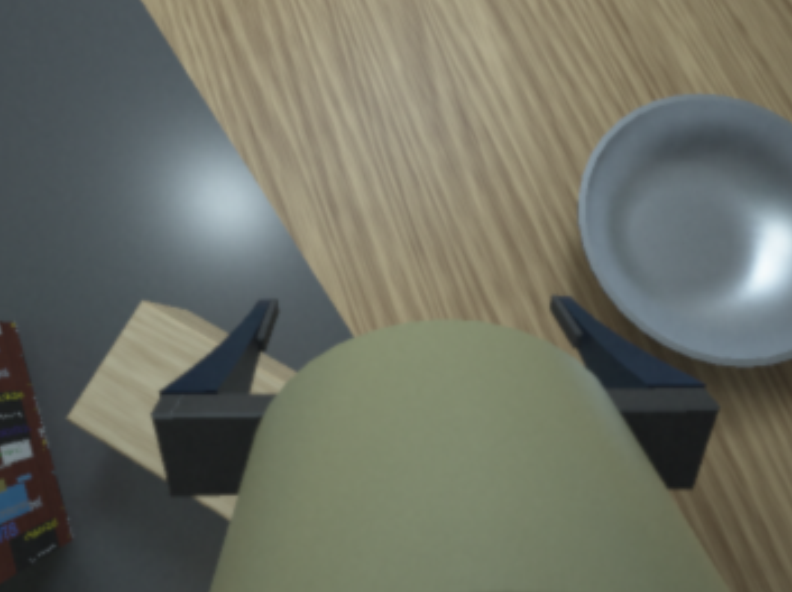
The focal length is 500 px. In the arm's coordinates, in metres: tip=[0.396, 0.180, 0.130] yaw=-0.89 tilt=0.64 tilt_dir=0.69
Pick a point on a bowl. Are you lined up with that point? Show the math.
Bowl: at (721, 229)
Spot straight below the gripper: (403, 323)
Error right in the picture ≈ 0.160 m
Error up in the picture ≈ 0.044 m
Picture right, in the arm's axes = (cos(yaw), sin(yaw)) = (cos(-0.89), sin(-0.89)) = (0.629, -0.777)
Picture up, in the arm's axes = (-sin(yaw), cos(yaw)) = (0.777, 0.629)
Move = error right × picture right + error up × picture up = 0.160 × (0.629, -0.777) + 0.044 × (0.777, 0.629) = (0.135, -0.097) m
Goal = tip + move = (0.396, 0.180) + (0.135, -0.097) = (0.531, 0.083) m
Length of the move = √(0.135² + (-0.097)²) = 0.166 m
Lined up (within 0.02 m)? 0.166 ≥ 0.02, so no
